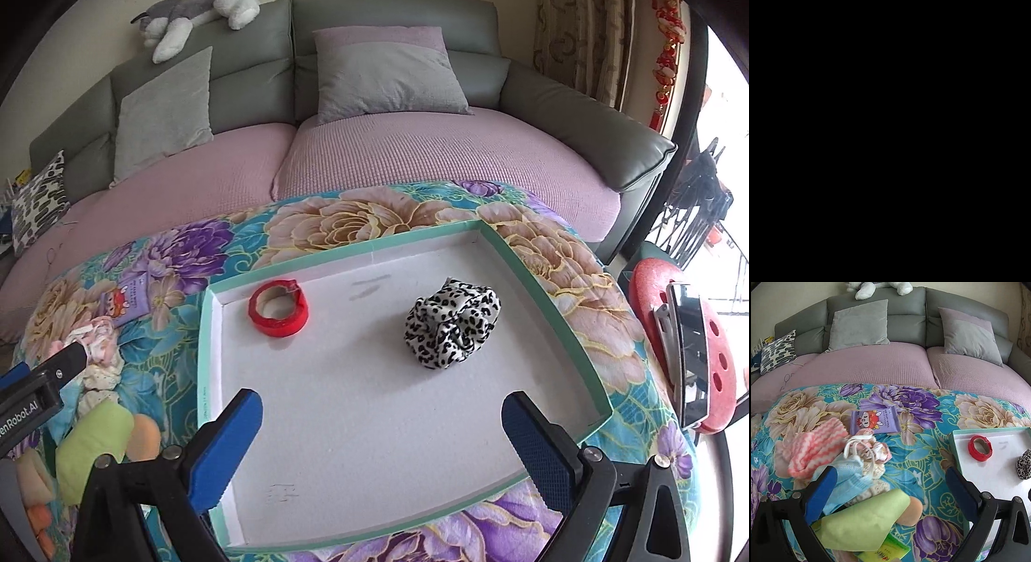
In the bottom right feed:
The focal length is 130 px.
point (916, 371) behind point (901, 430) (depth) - 19.1 cm
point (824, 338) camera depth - 82.1 cm
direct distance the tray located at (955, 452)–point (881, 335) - 74.6 cm
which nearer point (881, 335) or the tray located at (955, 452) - the tray located at (955, 452)
